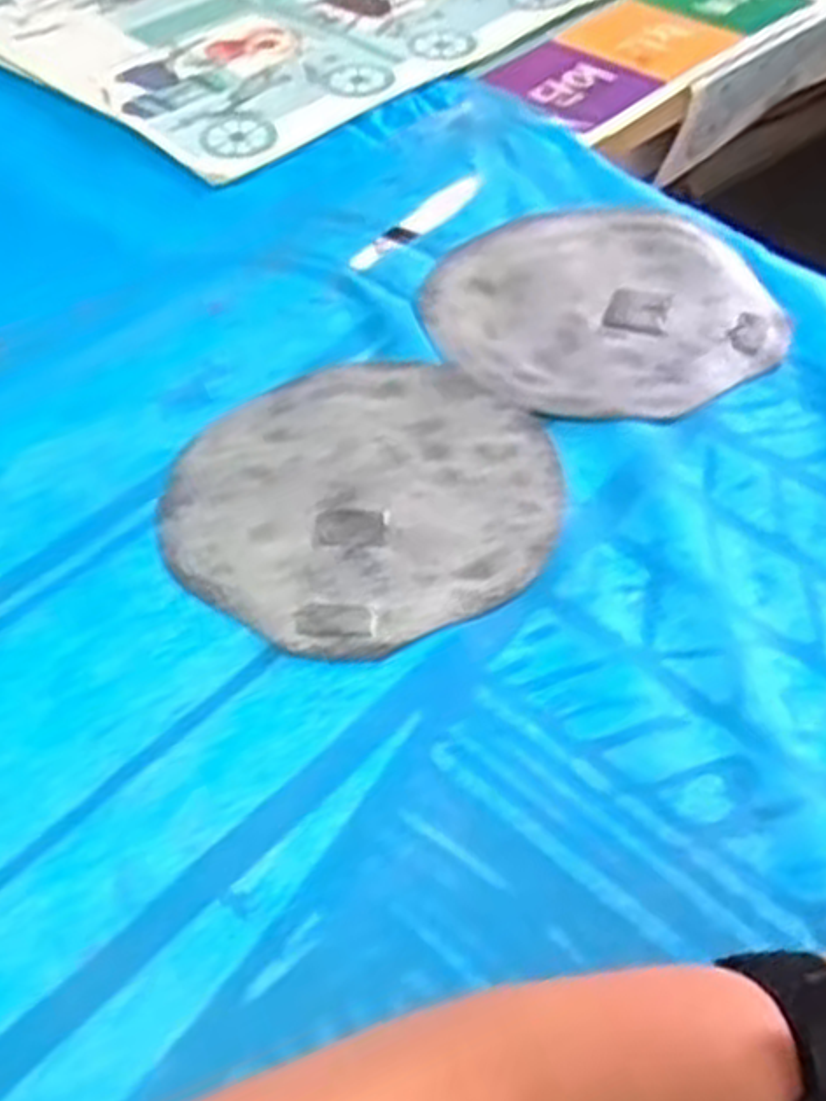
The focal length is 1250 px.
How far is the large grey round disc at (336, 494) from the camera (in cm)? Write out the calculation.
Edge pixels: (157, 512), (563, 512)
True span ≈ 15.5 cm
Span in the image = 563 − 157 = 406 px
Distance = focal length × true span / span in the image = 1250 × 15.5 / 406 = 47.7 cm
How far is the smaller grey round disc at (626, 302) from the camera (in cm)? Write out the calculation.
Edge pixels: (419, 314), (785, 314)
True span ≈ 15.8 cm
Span in the image = 785 − 419 = 366 px
Distance = focal length × true span / span in the image = 1250 × 15.8 / 366 = 54.0 cm
